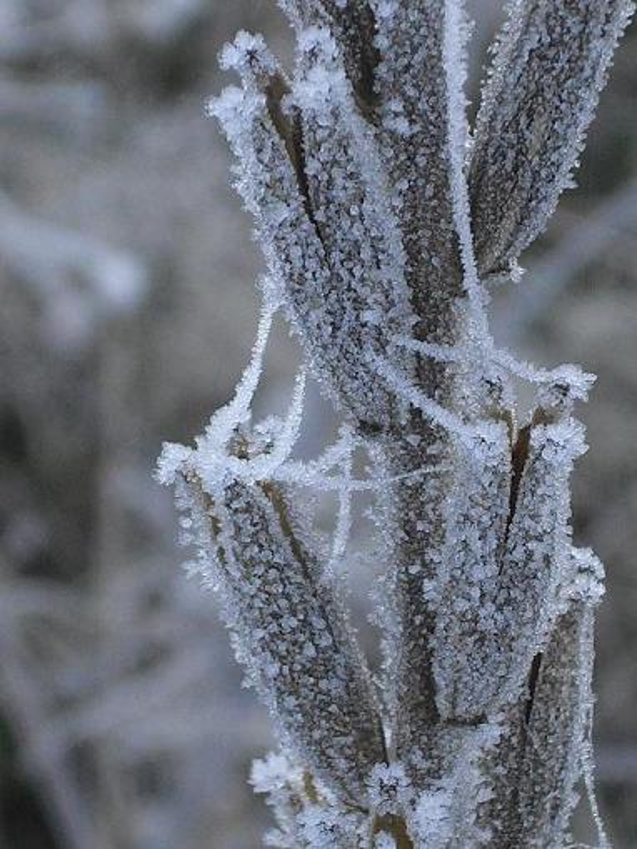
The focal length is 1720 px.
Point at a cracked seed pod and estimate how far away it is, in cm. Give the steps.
Position in the image: (319, 216)
Endpoints: (255, 39), (379, 426)
Apparent span = √((379 − 255)² + (426 − 39)²) = 406 px
True span ≈ 2.5 cm
Distance = focal length × true span / apparent span = 1720 × 2.5 / 406 = 10.6 cm
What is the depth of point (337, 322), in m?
0.11
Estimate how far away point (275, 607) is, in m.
0.12
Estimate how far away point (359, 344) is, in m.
0.11
